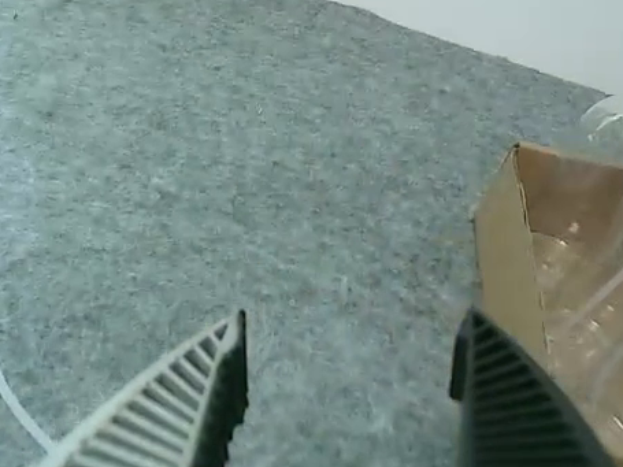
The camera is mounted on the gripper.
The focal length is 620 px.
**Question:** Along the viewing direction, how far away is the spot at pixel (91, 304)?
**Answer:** 244mm

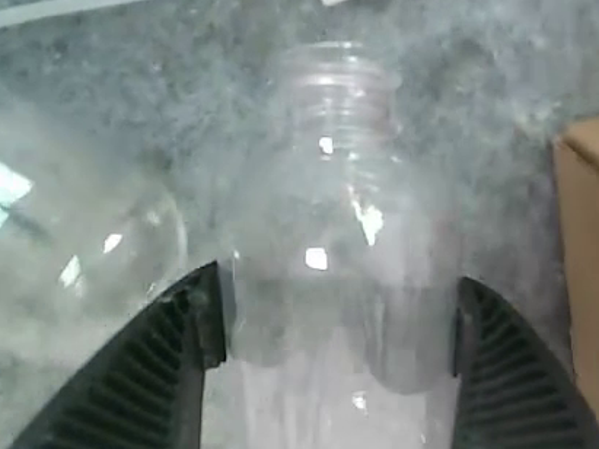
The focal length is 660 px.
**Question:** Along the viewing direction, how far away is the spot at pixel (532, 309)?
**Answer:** 153mm

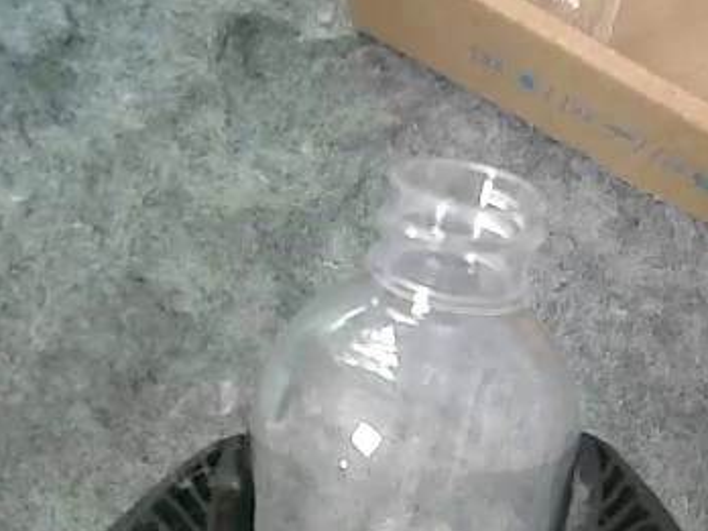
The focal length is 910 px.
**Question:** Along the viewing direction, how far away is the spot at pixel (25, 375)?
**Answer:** 230mm

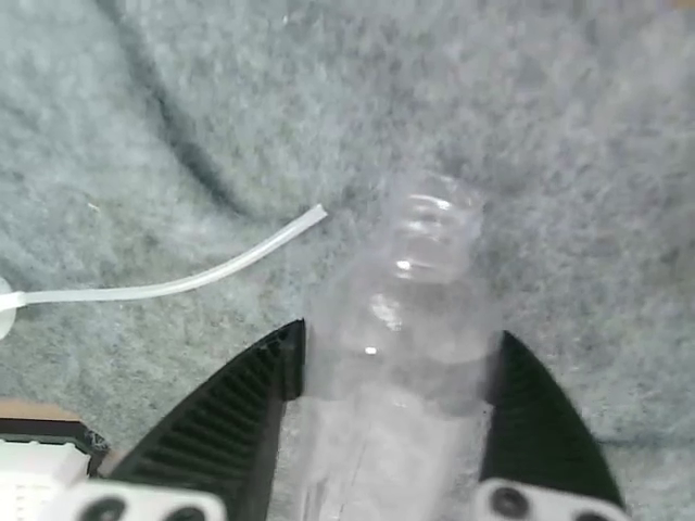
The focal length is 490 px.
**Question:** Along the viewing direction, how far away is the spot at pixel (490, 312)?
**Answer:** 126mm

